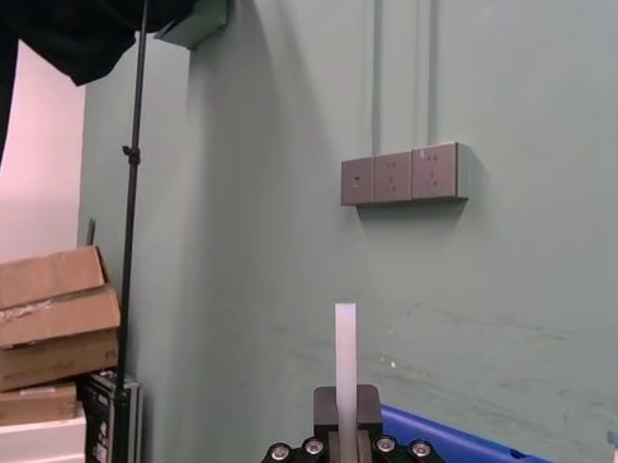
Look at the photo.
The estimated depth of pixel <309, 292> from the camera is 108.0cm.
From where the picture was taken, pixel <515, 339> is about 71.6cm away.
Between pixel <329, 250> and pixel <598, 448>, the lens is nearest to pixel <598, 448>.
From the lens, pixel <322, 346> is about 104.0cm away.
